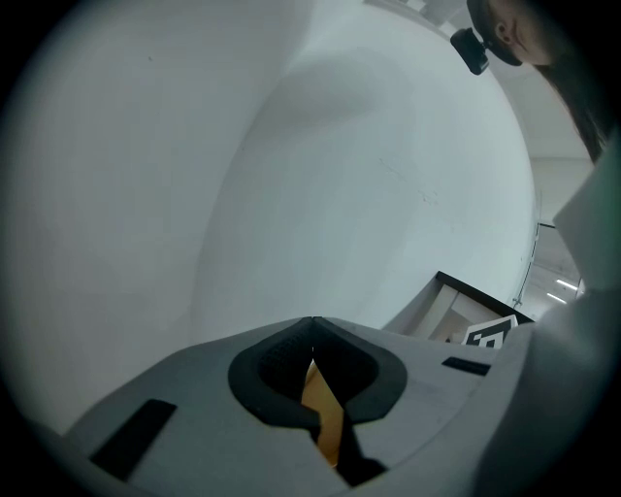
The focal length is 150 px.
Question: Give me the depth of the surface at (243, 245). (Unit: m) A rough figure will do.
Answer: around 0.25 m

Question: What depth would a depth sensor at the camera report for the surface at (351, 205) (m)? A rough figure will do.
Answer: around 0.27 m

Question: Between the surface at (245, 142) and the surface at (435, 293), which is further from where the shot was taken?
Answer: the surface at (435, 293)

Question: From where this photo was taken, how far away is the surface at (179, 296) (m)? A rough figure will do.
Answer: around 0.21 m

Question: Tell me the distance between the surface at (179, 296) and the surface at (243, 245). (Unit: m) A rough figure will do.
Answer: around 0.16 m

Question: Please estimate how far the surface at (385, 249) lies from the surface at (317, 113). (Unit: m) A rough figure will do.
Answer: around 0.31 m

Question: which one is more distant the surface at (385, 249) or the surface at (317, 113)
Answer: the surface at (385, 249)

